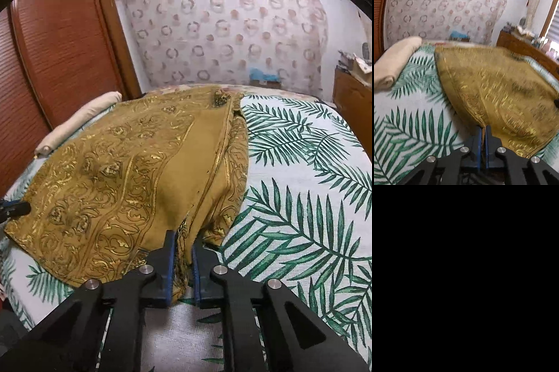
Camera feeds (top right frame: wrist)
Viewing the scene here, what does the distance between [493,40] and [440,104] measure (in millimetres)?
2394

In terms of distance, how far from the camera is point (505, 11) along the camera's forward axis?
1.717 meters

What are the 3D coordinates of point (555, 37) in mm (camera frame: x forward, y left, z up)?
(1256, -1496, 1029)

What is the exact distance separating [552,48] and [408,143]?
76.89 inches

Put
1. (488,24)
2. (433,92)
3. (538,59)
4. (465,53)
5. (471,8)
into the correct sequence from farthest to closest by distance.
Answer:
1. (488,24)
2. (471,8)
3. (538,59)
4. (465,53)
5. (433,92)

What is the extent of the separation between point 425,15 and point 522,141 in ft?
7.081

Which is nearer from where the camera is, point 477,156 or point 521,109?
point 477,156

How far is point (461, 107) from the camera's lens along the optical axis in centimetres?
15.1

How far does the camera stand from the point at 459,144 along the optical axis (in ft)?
0.424

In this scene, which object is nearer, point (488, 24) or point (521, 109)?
point (521, 109)

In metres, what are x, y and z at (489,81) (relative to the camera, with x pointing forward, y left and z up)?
(0.190, -0.041, 0.020)

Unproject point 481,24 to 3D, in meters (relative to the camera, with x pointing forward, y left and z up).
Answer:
(1.850, -0.231, 1.362)

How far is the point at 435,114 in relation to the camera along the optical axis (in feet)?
0.523

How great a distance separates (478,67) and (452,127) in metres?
0.128

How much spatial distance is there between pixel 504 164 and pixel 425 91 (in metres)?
0.174

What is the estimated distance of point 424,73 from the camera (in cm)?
23.3

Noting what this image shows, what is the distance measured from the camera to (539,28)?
1.488m

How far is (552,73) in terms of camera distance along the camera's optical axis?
1.054 metres

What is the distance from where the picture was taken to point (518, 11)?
5.660ft

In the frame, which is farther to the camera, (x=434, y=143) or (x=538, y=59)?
(x=538, y=59)

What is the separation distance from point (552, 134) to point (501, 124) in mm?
108

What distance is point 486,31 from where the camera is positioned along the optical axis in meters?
1.971

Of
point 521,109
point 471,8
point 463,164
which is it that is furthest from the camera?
point 471,8
